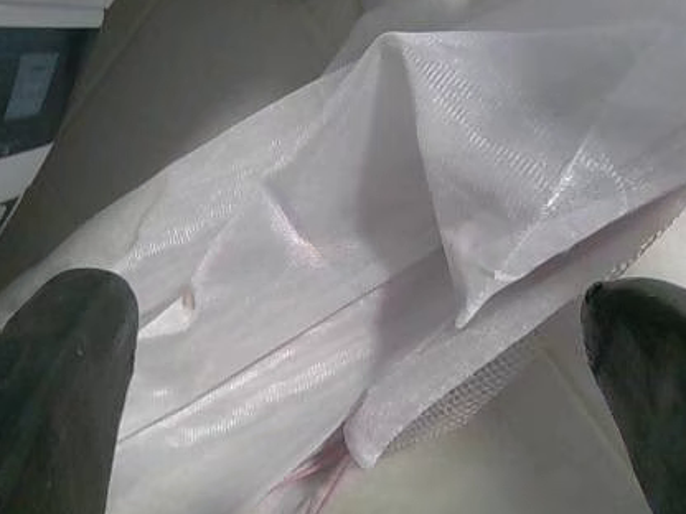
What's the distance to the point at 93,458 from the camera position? Looks like 8 cm.
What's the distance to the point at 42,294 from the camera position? Looks like 9 cm.
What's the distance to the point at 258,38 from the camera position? Looks like 44 cm.
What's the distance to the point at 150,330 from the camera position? Looks like 36 cm.
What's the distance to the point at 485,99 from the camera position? Looks like 25 cm.
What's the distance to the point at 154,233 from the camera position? Looks like 37 cm.
